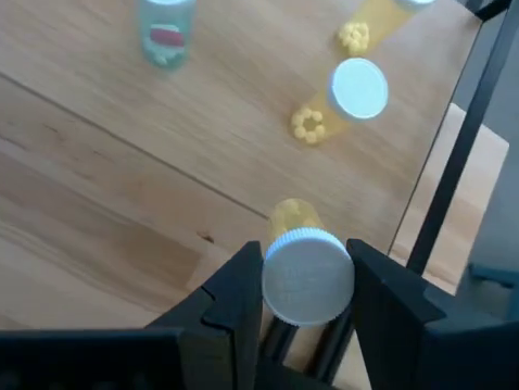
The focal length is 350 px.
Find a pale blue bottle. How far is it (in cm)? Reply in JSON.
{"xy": [165, 52], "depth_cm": 17.9}
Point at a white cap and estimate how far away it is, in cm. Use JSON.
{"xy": [307, 276], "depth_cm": 9.4}
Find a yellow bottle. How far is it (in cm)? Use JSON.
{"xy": [349, 102], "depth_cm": 14.6}
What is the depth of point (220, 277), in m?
0.079
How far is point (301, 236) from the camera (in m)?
0.093
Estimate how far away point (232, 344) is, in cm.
6.1
